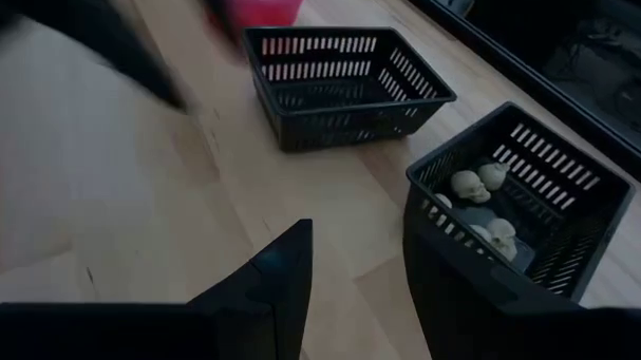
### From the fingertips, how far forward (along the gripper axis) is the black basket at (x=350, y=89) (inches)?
10.0 in

